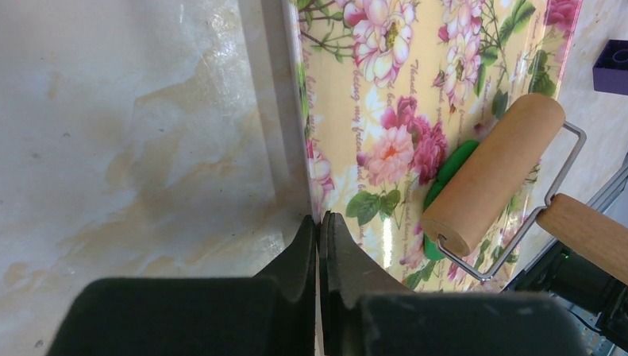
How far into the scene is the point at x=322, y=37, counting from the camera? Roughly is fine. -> The camera is 121 mm from the point at x=322, y=37.
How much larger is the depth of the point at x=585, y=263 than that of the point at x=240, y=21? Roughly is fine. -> About 316 mm further away.
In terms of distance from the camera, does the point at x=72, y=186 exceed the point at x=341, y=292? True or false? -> True
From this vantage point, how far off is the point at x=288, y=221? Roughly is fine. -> Estimated at 146 mm.
